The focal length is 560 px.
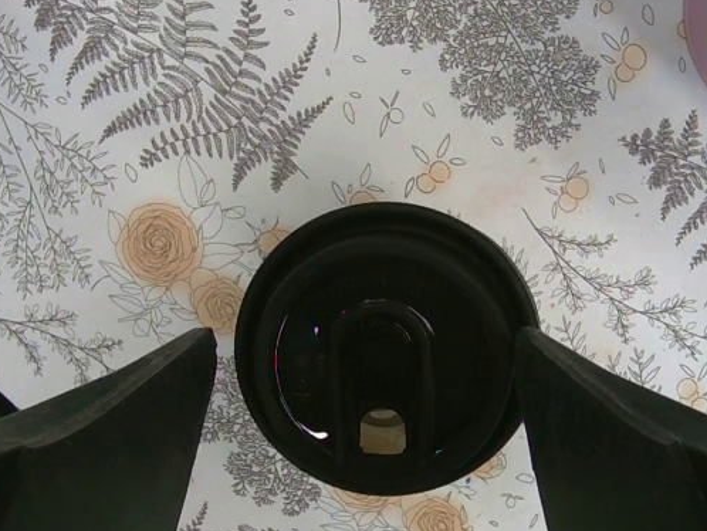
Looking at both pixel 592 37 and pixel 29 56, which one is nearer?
pixel 592 37

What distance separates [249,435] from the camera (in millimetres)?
272

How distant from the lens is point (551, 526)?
0.390 feet

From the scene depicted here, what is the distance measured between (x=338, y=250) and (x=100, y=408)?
7.4 centimetres

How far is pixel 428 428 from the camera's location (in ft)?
0.487

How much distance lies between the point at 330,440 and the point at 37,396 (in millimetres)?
196

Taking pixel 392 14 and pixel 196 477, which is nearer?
pixel 392 14

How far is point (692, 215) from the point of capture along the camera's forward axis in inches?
9.47

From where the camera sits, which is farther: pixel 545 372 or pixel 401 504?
pixel 401 504

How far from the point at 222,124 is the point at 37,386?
161 mm

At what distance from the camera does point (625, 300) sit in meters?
0.247

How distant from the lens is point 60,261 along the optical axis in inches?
10.70

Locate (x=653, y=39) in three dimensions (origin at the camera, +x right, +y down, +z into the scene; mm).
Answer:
(129, -97, 234)

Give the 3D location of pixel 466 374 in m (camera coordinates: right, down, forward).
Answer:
(0.030, 0.029, 0.150)

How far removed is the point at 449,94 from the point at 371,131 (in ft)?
0.124

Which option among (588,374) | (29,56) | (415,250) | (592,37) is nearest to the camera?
(588,374)

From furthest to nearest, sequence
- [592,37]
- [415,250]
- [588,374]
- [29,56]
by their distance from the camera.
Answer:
[29,56], [592,37], [415,250], [588,374]

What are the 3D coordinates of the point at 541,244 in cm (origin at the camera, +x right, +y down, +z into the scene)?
(8.5, -0.9, 24.8)

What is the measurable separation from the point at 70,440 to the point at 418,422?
0.092 metres

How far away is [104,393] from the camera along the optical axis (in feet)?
0.325

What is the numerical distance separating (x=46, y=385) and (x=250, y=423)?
0.345ft

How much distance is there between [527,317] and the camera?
15.4cm

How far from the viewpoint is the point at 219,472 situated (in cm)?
27.6
